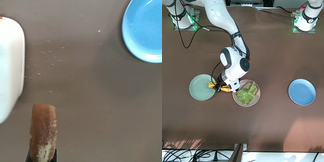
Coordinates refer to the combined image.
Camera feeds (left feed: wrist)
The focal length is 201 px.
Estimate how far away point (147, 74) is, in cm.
55.6
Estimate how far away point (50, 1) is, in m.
0.494
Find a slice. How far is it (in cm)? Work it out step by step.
Position in the image: (43, 131)
Edges: (29, 153), (54, 155)
Span in the image = sqrt((54 - 29)^2 + (155 - 153)^2) = 25 px
Physical span ≈ 1.7 cm
Depth = focal length * physical span / span in the image = 201 * 1.7 / 25 = 13.7 cm
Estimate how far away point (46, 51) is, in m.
0.541
